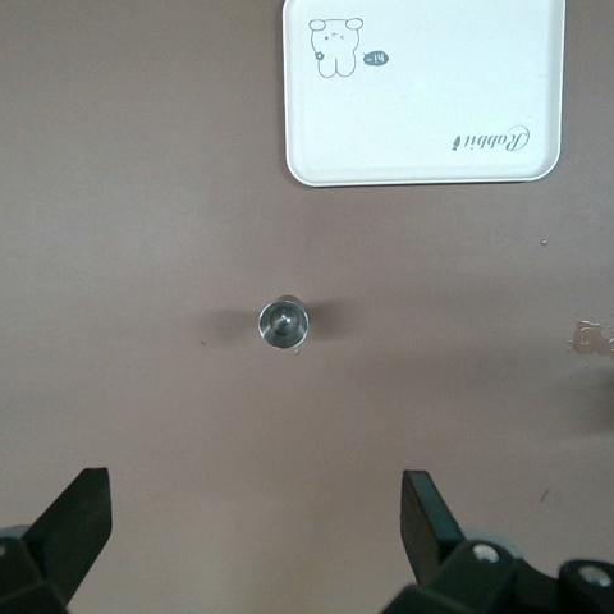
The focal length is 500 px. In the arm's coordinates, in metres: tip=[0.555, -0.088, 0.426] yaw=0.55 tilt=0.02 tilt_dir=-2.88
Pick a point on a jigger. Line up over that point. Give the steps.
Jigger: at (283, 321)
Going straight down, the gripper lands at: (286, 339)
Error right in the picture ≈ -0.003 m
Error up in the picture ≈ 0.020 m
Picture right, in the arm's axes = (cos(yaw), sin(yaw)) = (cos(0.55), sin(0.55)) = (0.853, 0.523)
Picture up, in the arm's axes = (-sin(yaw), cos(yaw)) = (-0.523, 0.853)
Move = error right × picture right + error up × picture up = -0.003 × (0.853, 0.523) + 0.020 × (-0.523, 0.853) = (-0.013, 0.015) m
Target = tip + move = (0.555, -0.088) + (-0.013, 0.015) = (0.542, -0.073) m
Distance to move = √((-0.013)² + 0.015²) = 0.01985 m
Lined up before the move (within 0.02 m)? 0.01985 < 0.02, so yes
